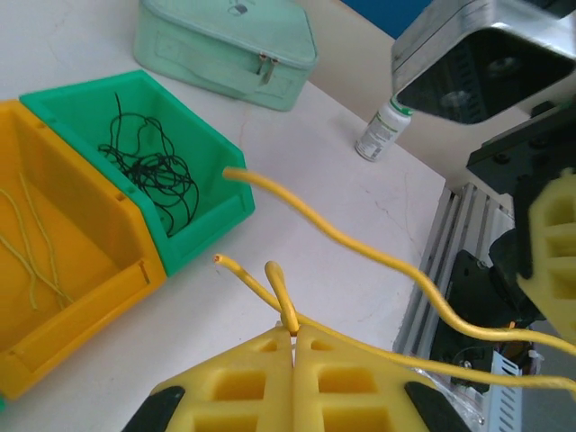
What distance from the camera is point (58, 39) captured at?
457 millimetres

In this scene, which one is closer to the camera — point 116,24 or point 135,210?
point 135,210

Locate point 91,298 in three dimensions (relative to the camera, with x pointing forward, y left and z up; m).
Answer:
(0.238, 0.134, -0.056)

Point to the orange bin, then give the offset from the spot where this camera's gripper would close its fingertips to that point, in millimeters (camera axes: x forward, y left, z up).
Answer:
(54, 346), offset (127, 149, -47)

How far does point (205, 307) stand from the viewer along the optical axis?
31.7cm

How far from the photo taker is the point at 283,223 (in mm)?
417

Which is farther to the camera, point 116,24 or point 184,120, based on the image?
point 116,24

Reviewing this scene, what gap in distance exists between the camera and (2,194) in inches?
11.82

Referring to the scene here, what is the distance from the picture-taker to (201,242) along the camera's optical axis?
0.313m

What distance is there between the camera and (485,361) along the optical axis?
1.311 feet

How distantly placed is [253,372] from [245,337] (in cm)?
25.8

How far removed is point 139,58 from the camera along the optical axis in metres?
0.487

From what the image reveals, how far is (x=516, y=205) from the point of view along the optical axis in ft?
0.426

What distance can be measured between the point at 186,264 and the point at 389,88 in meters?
0.531

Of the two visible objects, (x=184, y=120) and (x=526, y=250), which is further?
(x=184, y=120)

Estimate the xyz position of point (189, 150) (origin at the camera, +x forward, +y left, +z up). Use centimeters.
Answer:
(36.2, 10.2, 6.6)

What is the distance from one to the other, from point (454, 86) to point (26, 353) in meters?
0.260

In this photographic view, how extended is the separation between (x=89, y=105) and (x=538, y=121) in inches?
13.38

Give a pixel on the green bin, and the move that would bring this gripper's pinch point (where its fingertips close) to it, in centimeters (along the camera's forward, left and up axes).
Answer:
(202, 229), offset (22.0, 7.7, 2.2)
